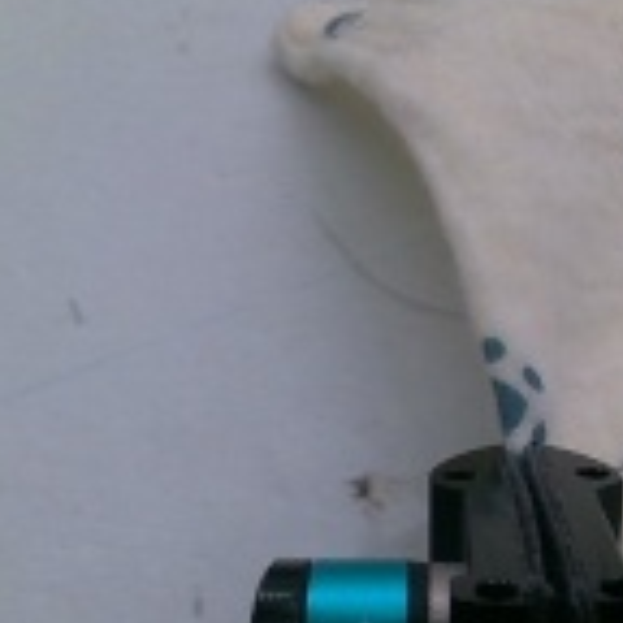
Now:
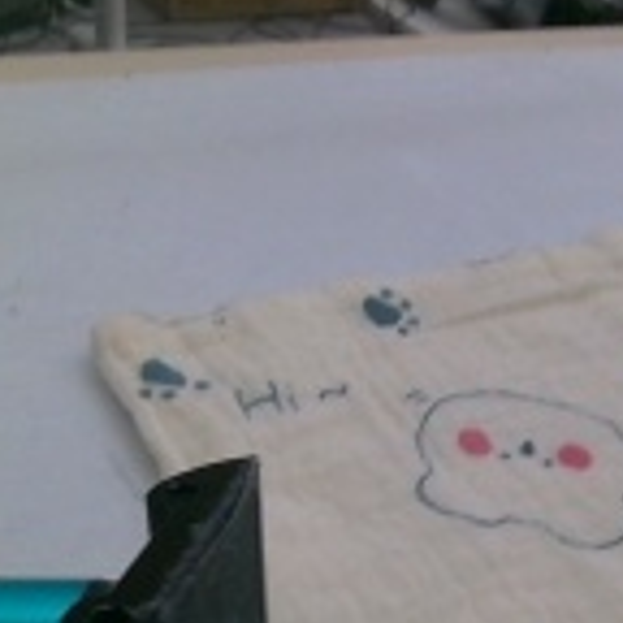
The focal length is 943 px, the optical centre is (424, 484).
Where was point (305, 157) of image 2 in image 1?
out of view
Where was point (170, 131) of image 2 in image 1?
out of view
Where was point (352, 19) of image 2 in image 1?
out of view
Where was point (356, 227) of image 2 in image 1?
out of view
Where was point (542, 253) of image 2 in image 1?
out of view
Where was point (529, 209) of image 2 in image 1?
out of view
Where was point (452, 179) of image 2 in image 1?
out of view
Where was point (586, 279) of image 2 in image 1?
out of view
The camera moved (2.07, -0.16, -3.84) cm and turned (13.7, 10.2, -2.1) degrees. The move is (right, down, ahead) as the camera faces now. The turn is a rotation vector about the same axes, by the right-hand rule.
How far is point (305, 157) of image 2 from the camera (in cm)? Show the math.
Match in image 1: out of view, so can't triangulate
Depth by eye ≈ 31.7 cm
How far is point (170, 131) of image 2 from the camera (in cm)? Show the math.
Match in image 1: out of view, so can't triangulate
Depth by eye ≈ 31.5 cm
